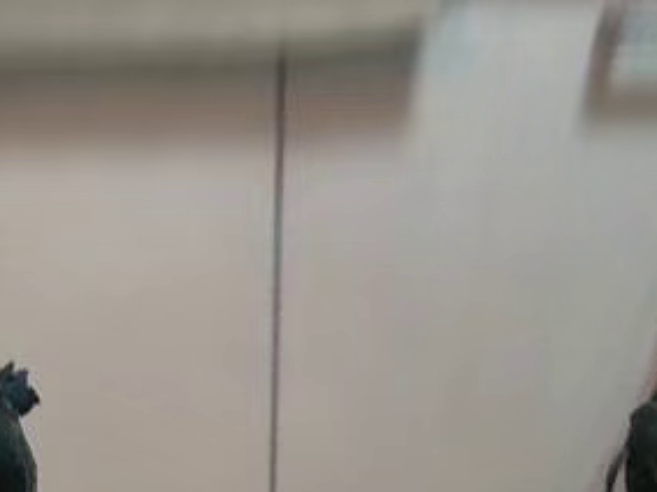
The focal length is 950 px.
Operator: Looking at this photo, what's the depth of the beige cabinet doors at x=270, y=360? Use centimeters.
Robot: 66.5
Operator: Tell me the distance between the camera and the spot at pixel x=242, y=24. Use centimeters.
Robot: 50.7
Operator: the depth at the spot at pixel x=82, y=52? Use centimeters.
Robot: 51.3
